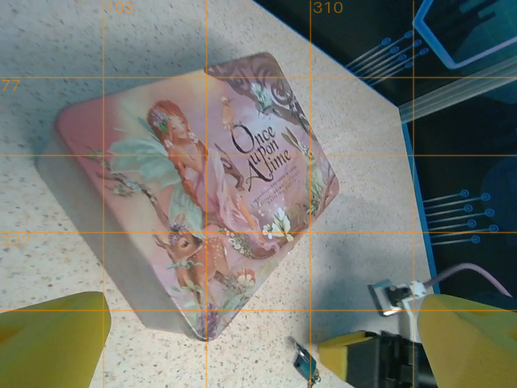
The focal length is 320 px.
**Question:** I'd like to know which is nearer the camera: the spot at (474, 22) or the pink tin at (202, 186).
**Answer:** The pink tin at (202, 186).

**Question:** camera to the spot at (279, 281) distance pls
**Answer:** About 389 millimeters.

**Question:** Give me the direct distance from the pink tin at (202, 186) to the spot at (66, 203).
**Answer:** About 104 millimeters.

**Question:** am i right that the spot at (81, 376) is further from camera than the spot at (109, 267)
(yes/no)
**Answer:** No.

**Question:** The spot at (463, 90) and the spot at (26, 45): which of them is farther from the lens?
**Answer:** The spot at (463, 90).

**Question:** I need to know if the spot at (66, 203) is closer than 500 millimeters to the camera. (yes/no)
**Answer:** Yes.

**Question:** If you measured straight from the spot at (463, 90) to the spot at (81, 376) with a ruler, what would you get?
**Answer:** About 921 millimeters.

